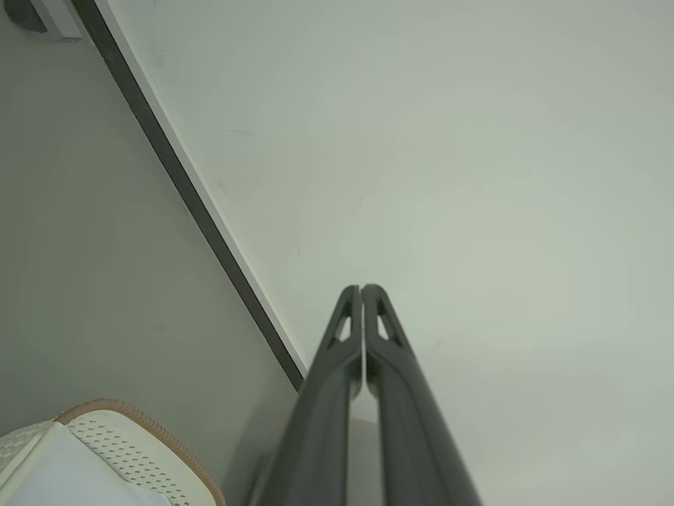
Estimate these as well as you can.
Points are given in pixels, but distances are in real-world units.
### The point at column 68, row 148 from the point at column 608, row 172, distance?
94.8 cm

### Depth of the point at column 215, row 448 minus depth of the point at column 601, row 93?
10.2 cm

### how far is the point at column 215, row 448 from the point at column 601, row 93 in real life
97.6 cm

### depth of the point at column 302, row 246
79.3 cm

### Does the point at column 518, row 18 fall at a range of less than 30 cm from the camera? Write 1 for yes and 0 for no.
0

